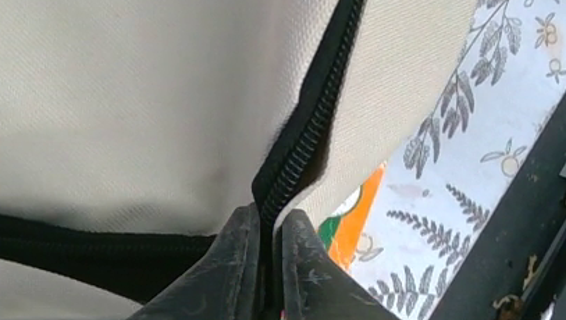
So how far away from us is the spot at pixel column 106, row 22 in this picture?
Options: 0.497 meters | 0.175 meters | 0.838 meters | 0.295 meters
0.175 meters
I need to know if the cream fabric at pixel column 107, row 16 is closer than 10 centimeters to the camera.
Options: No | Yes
No
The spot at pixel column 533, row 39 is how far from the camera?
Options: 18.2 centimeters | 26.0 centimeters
26.0 centimeters
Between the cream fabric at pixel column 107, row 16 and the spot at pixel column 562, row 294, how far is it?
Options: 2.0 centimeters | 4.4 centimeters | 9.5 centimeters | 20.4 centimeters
20.4 centimeters
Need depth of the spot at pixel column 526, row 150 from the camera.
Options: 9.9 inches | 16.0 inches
9.9 inches
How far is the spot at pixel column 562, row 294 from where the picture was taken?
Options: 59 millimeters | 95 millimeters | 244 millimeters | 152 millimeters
244 millimeters
